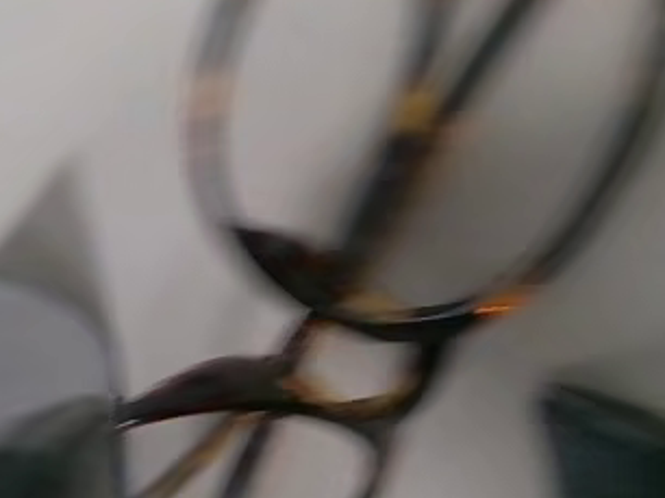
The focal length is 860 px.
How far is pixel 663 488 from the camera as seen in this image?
0.08 m

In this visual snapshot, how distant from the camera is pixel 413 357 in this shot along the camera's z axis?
0.351 feet

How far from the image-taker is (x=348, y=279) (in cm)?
11.5

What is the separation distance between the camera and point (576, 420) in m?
0.09

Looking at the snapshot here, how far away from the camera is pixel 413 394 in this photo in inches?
4.22

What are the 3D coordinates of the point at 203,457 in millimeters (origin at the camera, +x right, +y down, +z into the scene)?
(-23, 37, 148)

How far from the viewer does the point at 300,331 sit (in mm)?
121

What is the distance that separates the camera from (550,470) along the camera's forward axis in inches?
3.61

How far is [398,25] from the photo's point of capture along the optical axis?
110 mm

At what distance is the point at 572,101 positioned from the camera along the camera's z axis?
93 millimetres

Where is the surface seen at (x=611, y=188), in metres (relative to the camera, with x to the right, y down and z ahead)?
(0.028, -0.006, 0.091)

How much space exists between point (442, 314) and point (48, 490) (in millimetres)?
51

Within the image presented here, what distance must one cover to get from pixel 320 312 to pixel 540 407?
0.104 ft

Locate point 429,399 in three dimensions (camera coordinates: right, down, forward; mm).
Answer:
(12, 18, 105)
